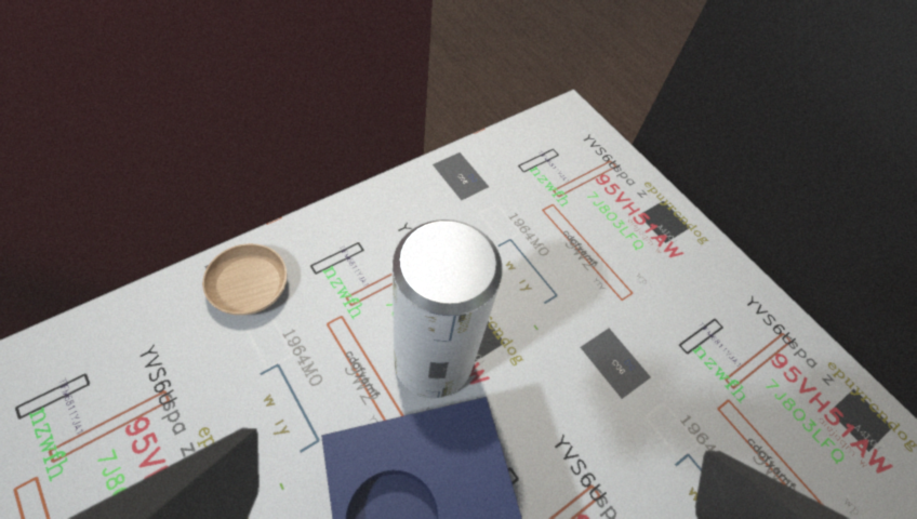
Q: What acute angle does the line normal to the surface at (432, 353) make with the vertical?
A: 90°
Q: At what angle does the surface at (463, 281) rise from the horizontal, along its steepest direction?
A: 0°
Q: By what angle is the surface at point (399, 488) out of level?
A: 0°
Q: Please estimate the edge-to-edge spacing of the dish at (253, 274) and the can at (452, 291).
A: 0.088 metres
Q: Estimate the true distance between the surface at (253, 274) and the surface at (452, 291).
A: 0.201 metres
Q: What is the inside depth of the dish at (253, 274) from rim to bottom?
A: 0.009 metres
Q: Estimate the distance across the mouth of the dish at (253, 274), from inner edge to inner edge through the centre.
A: 0.053 metres
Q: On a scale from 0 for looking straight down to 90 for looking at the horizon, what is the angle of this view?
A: 32°
